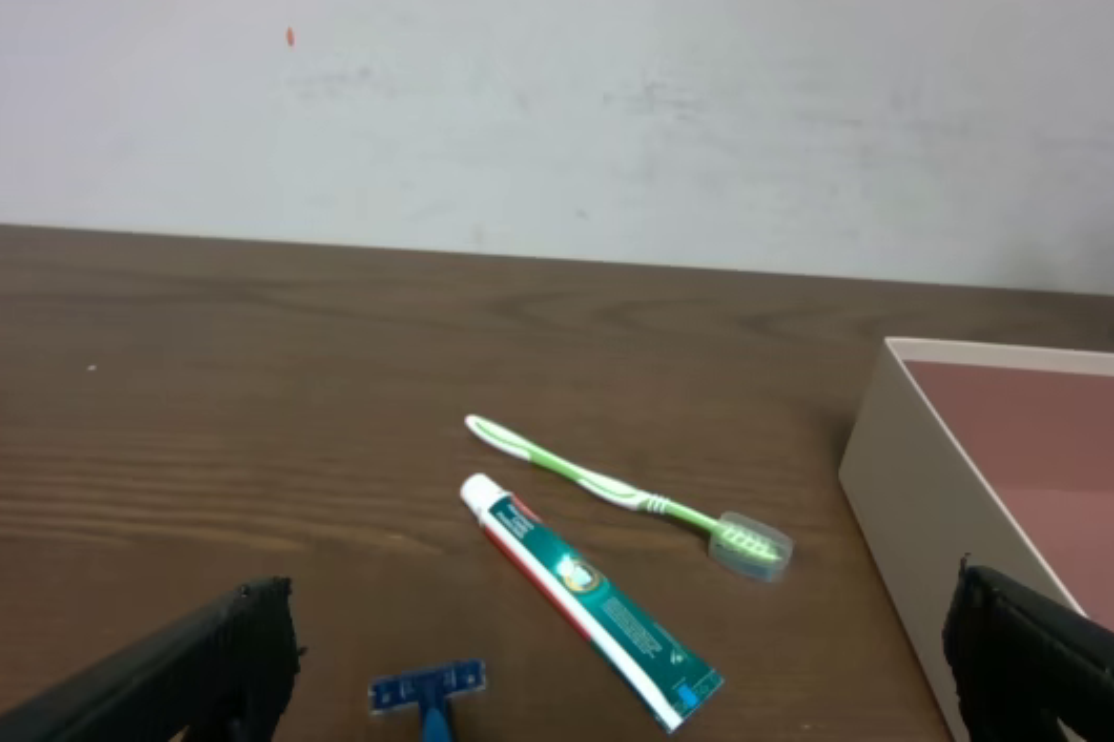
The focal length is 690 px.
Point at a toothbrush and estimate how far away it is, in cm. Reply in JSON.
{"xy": [751, 545], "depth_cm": 31.7}
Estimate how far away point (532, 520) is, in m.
0.317
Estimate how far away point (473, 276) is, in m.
0.571
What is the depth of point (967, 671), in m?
0.078
